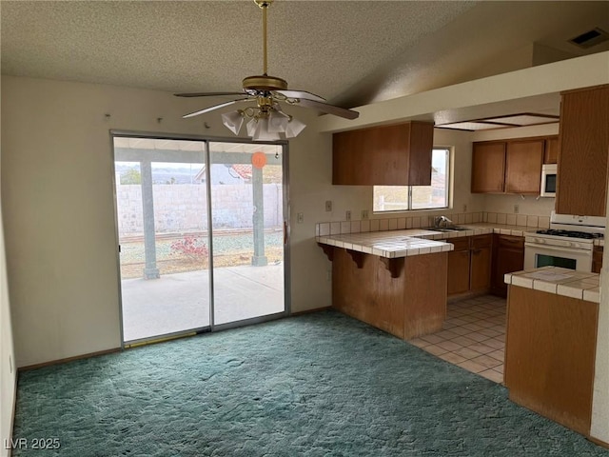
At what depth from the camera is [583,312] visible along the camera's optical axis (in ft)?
7.86

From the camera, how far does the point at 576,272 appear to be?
281cm

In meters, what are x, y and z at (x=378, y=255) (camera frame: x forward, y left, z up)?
(3.94, -0.70, -0.26)

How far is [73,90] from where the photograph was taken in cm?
333

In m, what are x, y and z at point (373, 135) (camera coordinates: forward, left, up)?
(4.25, -0.71, 0.96)

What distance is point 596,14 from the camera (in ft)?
10.8

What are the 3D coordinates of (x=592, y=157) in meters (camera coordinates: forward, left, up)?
(2.47, -1.73, 0.42)

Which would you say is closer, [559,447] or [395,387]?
[559,447]

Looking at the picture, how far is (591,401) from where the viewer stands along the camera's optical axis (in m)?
2.38

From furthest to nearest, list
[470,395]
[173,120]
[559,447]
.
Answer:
[173,120] → [470,395] → [559,447]

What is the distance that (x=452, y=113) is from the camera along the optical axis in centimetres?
341

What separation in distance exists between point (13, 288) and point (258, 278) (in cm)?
217

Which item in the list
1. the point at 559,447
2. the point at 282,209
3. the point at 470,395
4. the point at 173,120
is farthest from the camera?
the point at 282,209

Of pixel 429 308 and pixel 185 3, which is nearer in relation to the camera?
pixel 185 3

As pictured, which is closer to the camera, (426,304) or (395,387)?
(395,387)

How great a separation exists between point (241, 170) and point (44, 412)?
2.58 m

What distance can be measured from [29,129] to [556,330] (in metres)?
3.98

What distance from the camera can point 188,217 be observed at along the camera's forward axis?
3.96 m

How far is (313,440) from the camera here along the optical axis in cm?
240

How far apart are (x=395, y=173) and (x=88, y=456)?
3270mm

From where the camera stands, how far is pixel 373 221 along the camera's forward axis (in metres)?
5.10

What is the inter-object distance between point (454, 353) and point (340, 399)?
133 centimetres

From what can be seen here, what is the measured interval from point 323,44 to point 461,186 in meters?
3.46
